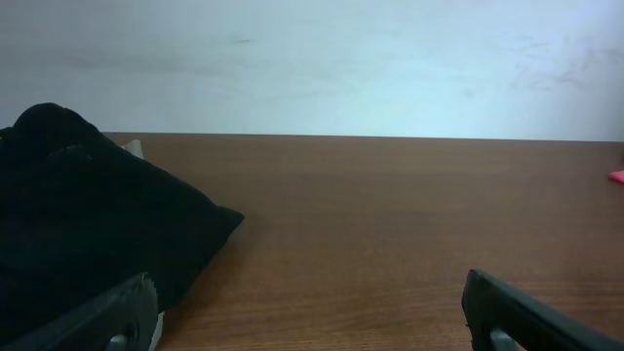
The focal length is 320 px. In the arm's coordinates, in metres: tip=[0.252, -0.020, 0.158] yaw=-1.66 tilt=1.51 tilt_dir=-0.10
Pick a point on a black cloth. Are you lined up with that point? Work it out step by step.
Black cloth: pixel (104, 220)
Going straight down, the gripper lands: below the picture
Gap right in the picture ≈ -0.173 m
Gap up in the picture ≈ 0.152 m
Picture right, in the arm's axes = (cos(yaw), sin(yaw)) = (cos(-1.66), sin(-1.66)) = (-0.089, -0.996)
Picture up, in the arm's axes = (-sin(yaw), cos(yaw)) = (0.996, -0.089)
Move = gap right × picture right + gap up × picture up = -0.173 × (-0.089, -0.996) + 0.152 × (0.996, -0.089) = (0.167, 0.159) m
New position = tip + move = (0.252, -0.020) + (0.167, 0.159) = (0.419, 0.139) m
Length of the move = √(0.167² + 0.159²) = 0.231 m
Lined up (within 0.02 m)? 0.231 ≥ 0.02, so no
